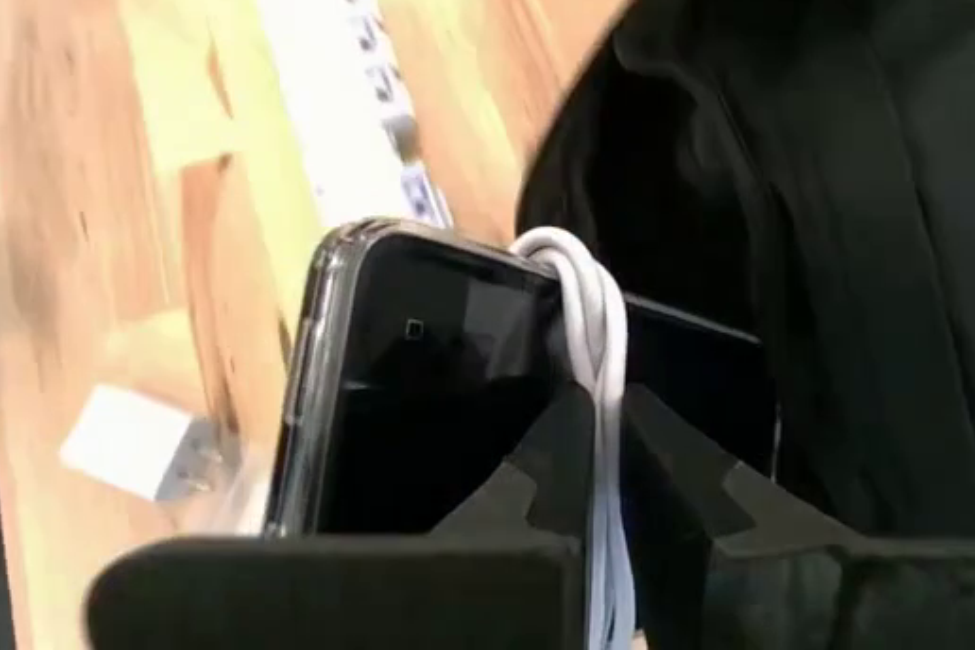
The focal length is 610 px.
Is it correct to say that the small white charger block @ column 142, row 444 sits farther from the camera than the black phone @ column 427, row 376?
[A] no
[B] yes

[B]

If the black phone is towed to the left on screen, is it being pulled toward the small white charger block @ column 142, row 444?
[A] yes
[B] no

[A]

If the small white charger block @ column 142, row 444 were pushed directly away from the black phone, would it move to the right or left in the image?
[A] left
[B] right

[A]

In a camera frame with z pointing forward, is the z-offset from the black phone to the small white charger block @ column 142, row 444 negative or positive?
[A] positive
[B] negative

[A]

